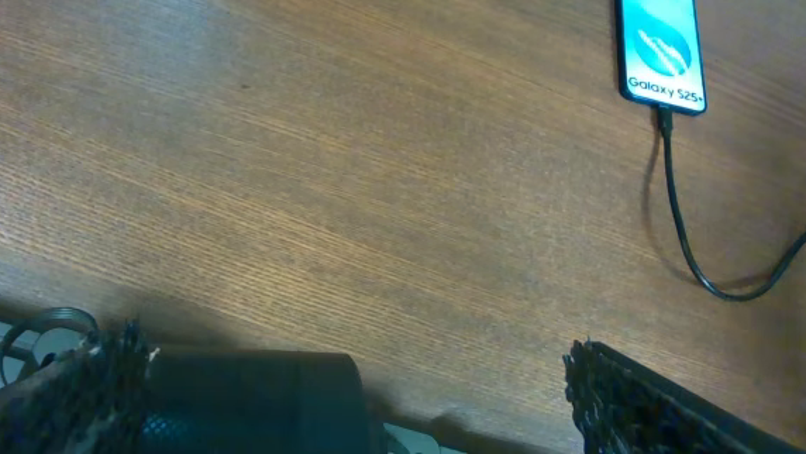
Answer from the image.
does the gripper need to shift left to line up with the phone @ <661, 61>
Yes or no?
=> No
How much approach distance remains between the fingertips and the phone @ <661, 61>? Give it in inches. A rough figure will do.
=> The phone @ <661, 61> lies ahead of the gripper tips, along the gripper axis, by 13 inches.
To point directly at the phone @ <661, 61>, which way does the arm need to shift in the wrist camera view, upward or downward?
=> Seen from the hand camera, aiming at the phone @ <661, 61> calls for a shift up.
